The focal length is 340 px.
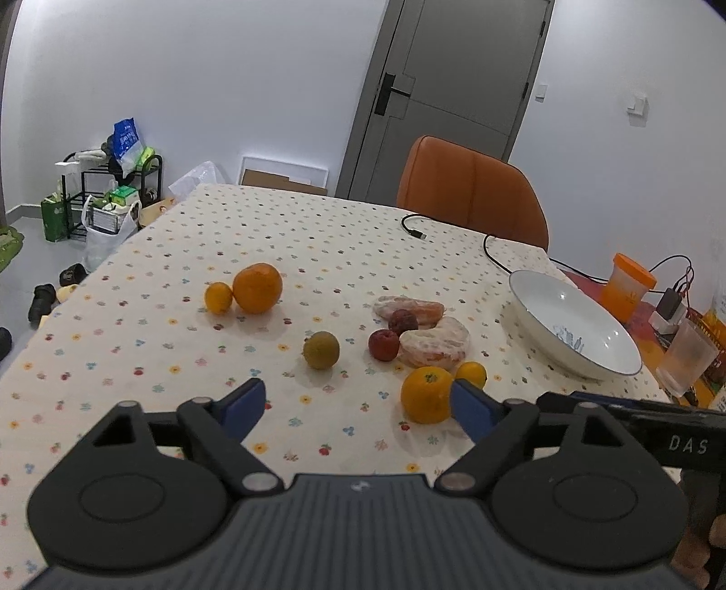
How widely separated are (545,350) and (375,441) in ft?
0.730

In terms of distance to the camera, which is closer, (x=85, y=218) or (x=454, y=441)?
(x=454, y=441)

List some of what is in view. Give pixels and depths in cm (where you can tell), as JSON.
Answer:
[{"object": "orange chair", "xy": [471, 194], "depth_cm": 77.2}, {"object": "orange-lidded cup", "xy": [629, 286], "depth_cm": 47.0}, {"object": "flower-print tablecloth", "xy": [282, 236], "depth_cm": 40.1}, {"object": "clear glass", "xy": [687, 357]}, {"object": "big orange", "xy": [258, 287], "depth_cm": 25.2}, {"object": "brownish-green fruit", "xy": [321, 349], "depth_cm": 22.8}]

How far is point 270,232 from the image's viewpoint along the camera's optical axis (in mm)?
405

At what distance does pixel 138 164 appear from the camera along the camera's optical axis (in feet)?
4.412

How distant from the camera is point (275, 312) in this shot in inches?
10.89

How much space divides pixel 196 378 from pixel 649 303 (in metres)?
1.142

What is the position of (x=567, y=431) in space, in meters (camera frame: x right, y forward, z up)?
(0.055, 0.074, -0.035)

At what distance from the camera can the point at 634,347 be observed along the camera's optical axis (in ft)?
1.076

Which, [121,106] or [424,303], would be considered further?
[121,106]

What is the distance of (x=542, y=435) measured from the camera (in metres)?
0.083

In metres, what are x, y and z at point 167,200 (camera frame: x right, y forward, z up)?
(-1.024, 1.524, 0.540)

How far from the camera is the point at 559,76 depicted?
3.940 ft

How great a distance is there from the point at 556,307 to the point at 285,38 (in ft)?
5.490

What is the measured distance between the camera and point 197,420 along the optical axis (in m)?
0.081

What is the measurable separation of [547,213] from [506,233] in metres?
0.752

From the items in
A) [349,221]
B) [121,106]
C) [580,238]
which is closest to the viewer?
[349,221]

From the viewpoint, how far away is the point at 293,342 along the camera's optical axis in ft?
0.824
